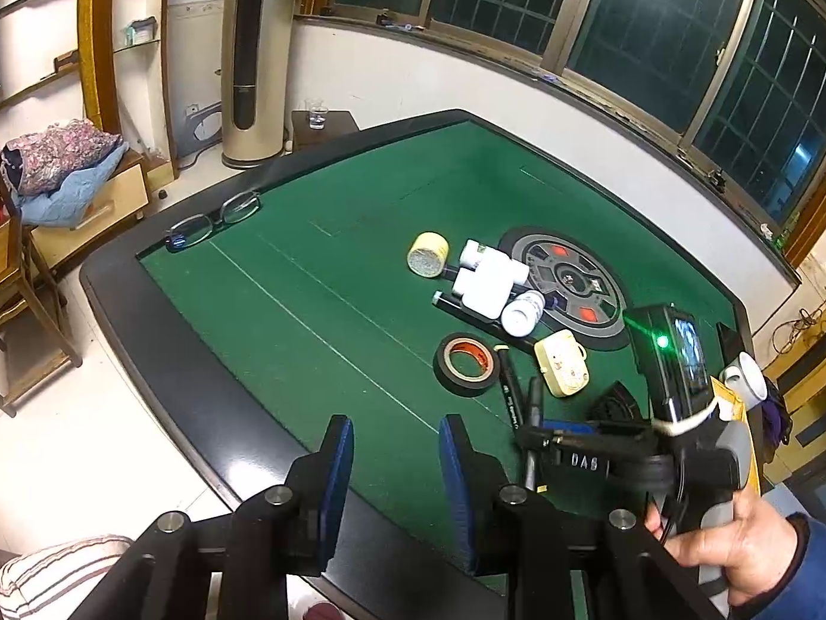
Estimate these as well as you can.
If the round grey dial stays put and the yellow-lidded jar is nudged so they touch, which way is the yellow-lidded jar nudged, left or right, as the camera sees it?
Right
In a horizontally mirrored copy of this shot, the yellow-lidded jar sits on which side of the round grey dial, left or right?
Right
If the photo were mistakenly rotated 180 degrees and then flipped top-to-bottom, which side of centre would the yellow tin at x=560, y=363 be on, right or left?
Left
